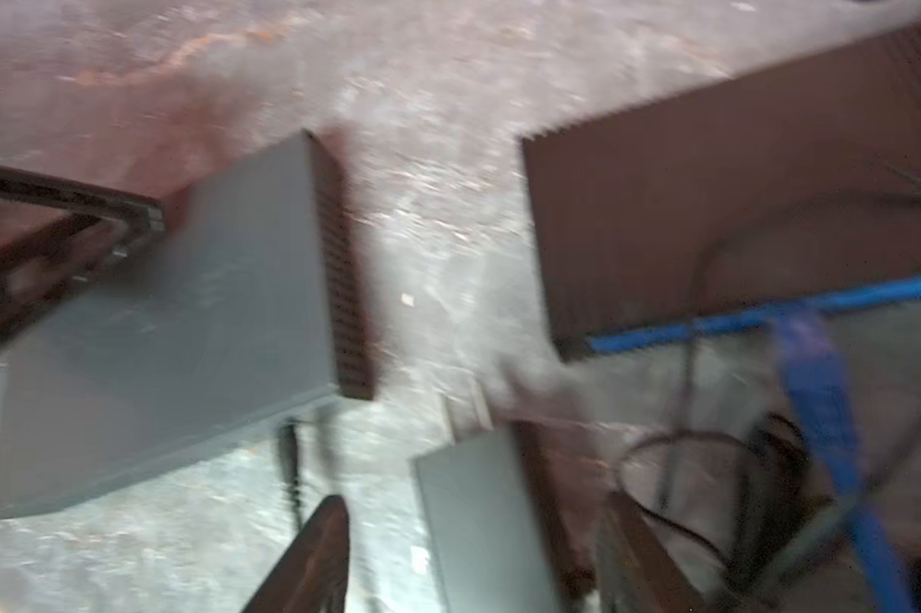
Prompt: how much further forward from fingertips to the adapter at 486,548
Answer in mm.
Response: 25

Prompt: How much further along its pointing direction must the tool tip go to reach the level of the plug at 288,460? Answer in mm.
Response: 62

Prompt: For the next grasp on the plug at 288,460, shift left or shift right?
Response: left

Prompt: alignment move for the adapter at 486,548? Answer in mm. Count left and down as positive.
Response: (-7, 45)

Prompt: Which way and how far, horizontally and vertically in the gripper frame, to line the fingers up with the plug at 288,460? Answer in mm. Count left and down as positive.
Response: (58, 56)

